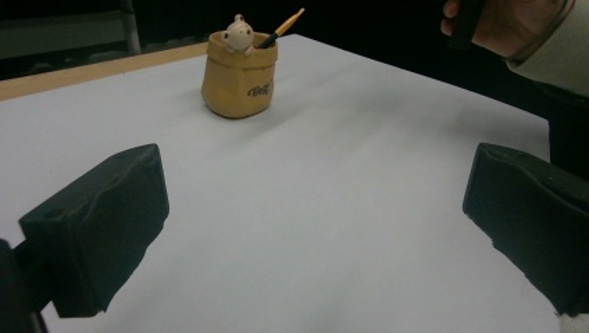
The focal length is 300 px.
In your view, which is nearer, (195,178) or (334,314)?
(334,314)

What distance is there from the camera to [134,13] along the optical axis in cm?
161.9

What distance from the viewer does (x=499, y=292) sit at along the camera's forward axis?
8.39 inches

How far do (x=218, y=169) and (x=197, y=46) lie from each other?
1.319 feet

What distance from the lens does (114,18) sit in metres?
1.565

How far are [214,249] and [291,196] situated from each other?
8.1 cm

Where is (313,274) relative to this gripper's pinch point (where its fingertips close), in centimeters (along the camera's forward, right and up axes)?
(9.5, 0.8, -7.7)

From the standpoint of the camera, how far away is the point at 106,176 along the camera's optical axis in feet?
0.209

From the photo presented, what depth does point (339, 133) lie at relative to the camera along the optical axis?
36.0 centimetres

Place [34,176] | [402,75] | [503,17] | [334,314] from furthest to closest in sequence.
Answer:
[402,75] > [503,17] > [34,176] > [334,314]

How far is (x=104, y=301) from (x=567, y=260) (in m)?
0.095

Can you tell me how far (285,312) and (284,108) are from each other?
0.869ft

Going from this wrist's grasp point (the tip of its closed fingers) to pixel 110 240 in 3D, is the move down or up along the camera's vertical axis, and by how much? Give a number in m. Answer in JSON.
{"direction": "down", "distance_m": 0.020}

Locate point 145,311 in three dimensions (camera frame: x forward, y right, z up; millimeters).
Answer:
(167, -83, -81)

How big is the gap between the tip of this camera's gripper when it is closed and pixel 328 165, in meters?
0.198

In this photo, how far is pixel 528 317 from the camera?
0.658 ft

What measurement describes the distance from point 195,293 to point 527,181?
174 mm

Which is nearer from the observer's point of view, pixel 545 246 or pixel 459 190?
pixel 545 246

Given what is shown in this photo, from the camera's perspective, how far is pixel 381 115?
0.416 meters

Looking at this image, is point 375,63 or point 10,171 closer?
point 10,171

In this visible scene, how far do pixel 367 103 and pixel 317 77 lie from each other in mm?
105

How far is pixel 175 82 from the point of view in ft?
1.330

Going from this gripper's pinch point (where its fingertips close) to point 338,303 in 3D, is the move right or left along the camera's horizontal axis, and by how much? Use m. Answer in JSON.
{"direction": "right", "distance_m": 0.023}

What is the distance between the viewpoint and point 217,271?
193 mm

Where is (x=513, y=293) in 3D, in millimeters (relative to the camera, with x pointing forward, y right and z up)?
(213, 156, -91)

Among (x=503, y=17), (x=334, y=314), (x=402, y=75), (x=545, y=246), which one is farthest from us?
(x=402, y=75)

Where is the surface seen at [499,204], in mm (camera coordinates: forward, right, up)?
(75, 51, -9)
